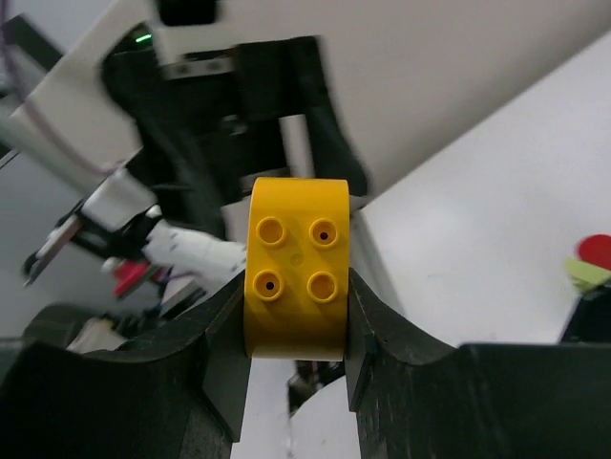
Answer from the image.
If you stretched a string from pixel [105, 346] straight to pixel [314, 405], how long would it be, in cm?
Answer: approx. 56.4 centimeters
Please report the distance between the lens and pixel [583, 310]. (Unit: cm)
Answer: approx. 31.1 centimeters
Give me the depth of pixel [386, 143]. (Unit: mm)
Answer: approx. 766 millimeters
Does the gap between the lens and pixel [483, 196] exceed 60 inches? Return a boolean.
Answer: false
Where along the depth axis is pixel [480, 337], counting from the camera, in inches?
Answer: approx. 16.9 inches
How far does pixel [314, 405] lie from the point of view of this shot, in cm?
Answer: approx. 51.1 centimeters
